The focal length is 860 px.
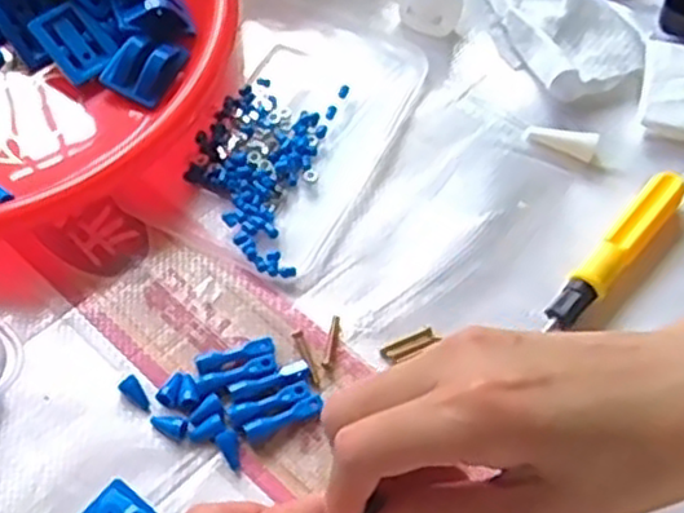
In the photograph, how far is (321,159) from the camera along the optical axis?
0.453 m

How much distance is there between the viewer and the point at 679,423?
27.6 cm

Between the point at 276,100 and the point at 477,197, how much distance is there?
0.387 ft

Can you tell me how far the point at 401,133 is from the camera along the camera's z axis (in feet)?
1.539

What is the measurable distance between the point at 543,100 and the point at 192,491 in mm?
279

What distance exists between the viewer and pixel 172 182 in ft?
1.431

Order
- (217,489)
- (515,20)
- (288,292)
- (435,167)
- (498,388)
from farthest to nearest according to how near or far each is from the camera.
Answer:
(515,20), (435,167), (288,292), (217,489), (498,388)

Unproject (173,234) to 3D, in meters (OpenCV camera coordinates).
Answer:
(-0.084, -0.011, 0.424)

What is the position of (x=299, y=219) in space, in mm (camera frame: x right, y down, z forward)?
(-22, -19, 432)

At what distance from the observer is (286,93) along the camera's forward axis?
0.469 m

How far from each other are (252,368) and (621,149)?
234 millimetres

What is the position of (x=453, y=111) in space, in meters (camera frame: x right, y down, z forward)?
(0.060, -0.079, 0.480)

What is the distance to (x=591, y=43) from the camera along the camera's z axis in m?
0.497

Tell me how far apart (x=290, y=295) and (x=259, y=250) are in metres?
0.027

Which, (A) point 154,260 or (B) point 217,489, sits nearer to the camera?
(B) point 217,489

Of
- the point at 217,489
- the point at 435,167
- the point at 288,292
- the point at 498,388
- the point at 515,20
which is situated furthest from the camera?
the point at 515,20

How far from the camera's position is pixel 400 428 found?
27.0 centimetres

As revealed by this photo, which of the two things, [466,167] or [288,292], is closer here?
[288,292]

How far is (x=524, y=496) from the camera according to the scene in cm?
28.0

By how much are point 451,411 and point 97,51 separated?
312 mm

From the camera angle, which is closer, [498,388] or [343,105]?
[498,388]

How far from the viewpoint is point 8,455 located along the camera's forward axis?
0.356 meters

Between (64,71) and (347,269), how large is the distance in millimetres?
192
